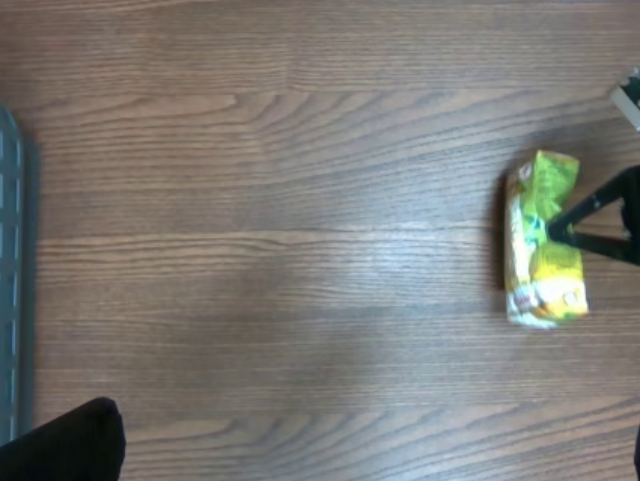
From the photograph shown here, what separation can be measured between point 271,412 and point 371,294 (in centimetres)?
13.4

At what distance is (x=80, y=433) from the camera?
85 millimetres

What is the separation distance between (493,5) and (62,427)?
0.481m

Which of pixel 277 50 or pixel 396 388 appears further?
pixel 277 50

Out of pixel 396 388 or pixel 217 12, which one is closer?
pixel 396 388

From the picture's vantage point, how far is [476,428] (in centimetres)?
41.7

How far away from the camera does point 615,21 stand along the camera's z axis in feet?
1.423

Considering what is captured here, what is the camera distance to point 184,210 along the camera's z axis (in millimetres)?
445

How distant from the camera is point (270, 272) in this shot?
0.436m

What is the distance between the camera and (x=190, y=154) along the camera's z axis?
0.448 metres

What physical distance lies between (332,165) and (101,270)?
0.727ft

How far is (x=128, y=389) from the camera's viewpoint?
1.434ft

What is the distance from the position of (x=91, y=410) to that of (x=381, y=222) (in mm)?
360

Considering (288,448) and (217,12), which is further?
(217,12)

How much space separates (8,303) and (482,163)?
0.411 meters

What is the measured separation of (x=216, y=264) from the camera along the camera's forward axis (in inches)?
17.32

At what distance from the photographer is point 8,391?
1.348 feet

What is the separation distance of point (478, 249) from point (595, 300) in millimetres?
118

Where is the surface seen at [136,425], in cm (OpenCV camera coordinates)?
(-15.7, 16.0, 43.5)

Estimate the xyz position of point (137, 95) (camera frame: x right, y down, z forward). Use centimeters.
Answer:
(-16.0, -12.8, 45.5)

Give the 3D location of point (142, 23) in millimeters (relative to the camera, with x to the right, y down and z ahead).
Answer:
(-158, -194, 460)
